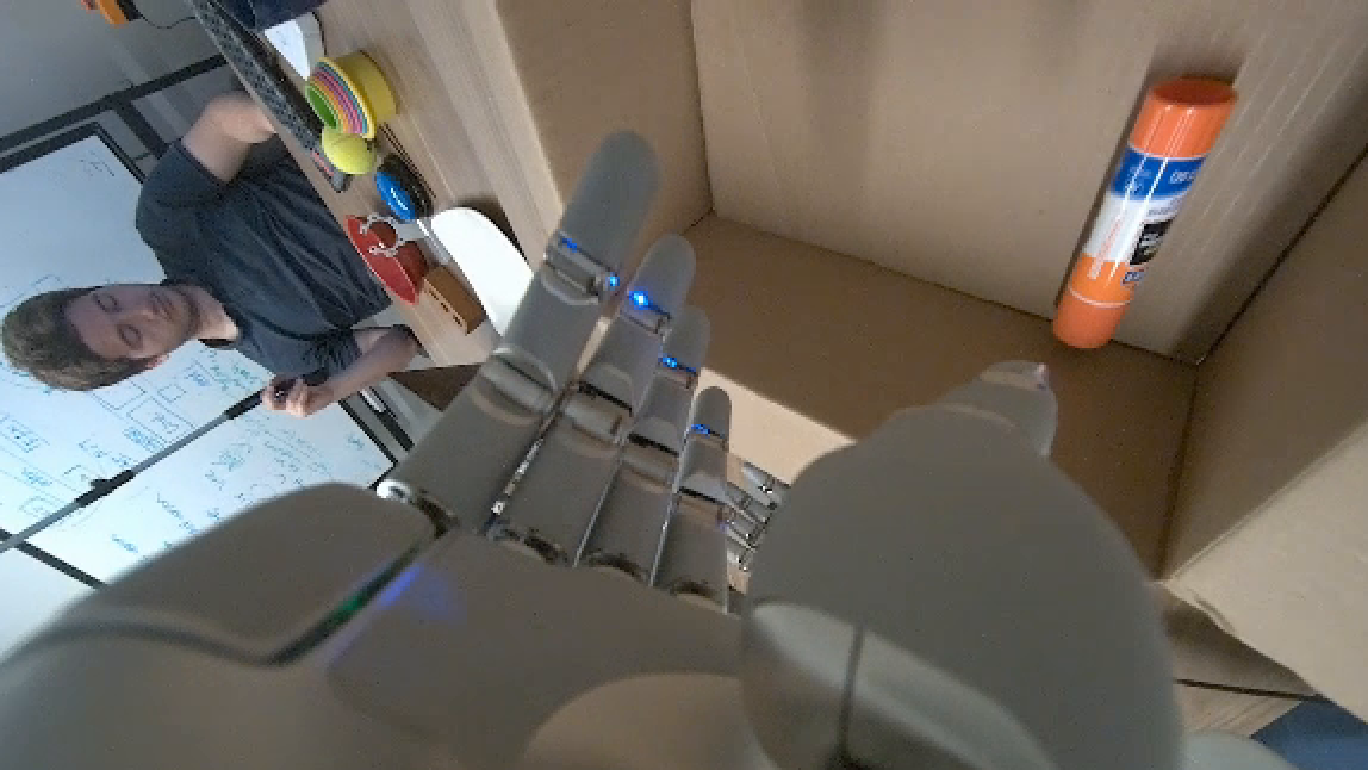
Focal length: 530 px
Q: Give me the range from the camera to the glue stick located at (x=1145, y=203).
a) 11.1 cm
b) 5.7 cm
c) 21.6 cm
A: c
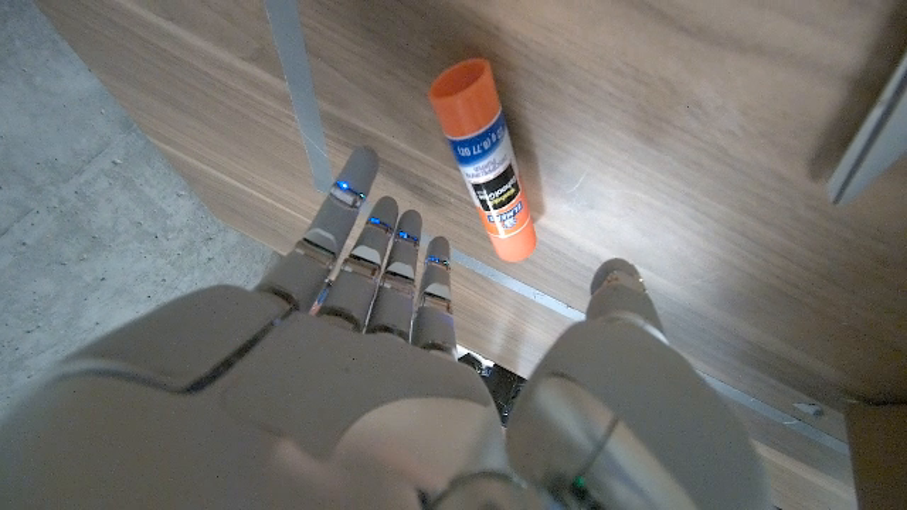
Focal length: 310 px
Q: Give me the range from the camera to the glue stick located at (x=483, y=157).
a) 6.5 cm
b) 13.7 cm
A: b
